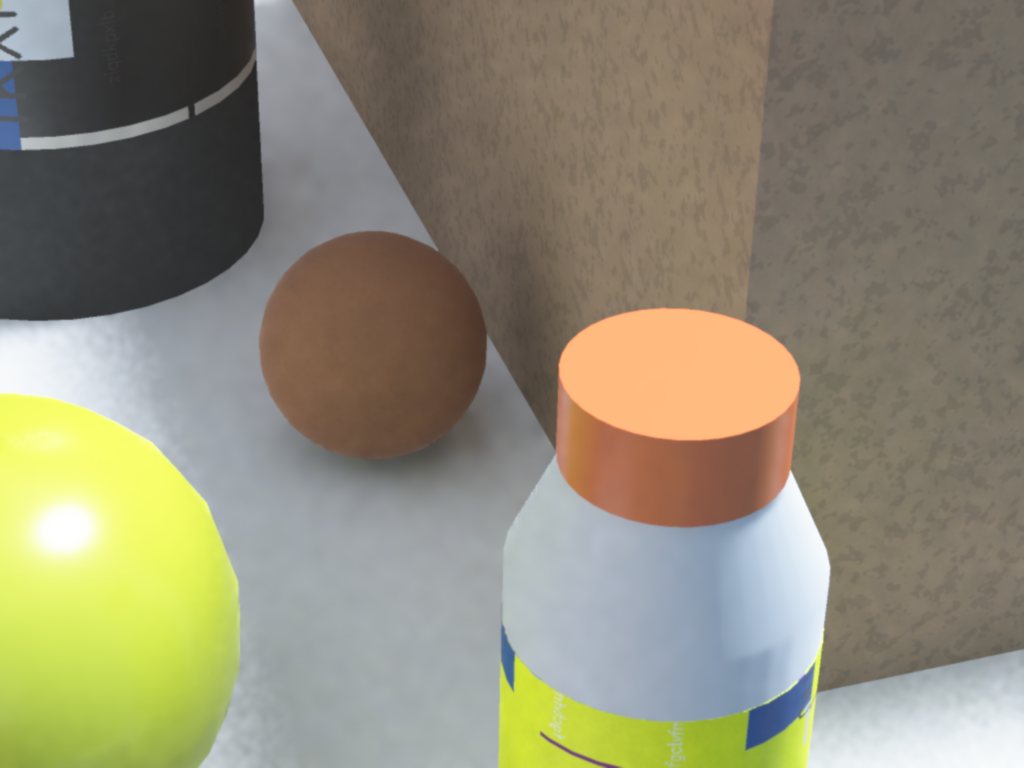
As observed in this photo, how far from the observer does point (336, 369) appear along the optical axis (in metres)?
0.400

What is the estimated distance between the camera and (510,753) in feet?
0.995

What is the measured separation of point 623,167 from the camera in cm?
36.6

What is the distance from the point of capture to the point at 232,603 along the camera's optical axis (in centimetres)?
32.6

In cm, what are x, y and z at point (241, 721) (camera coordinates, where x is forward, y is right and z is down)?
(36.4, -4.4, 5.5)

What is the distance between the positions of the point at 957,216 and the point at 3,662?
149mm

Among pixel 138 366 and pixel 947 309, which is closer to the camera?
pixel 947 309

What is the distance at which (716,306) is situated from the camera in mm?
336

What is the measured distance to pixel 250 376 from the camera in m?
0.449

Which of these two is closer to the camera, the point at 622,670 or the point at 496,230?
the point at 622,670

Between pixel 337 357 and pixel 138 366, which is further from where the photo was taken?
pixel 138 366

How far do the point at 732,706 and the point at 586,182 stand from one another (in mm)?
129

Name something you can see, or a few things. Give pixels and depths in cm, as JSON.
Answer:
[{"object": "ball", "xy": [373, 345], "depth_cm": 39.9}]

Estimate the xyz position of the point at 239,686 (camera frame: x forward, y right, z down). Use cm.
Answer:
(37.1, -4.5, 5.0)

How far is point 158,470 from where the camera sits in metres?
0.324

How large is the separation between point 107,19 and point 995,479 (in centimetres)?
19.3

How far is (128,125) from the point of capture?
447mm

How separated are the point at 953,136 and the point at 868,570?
0.255ft
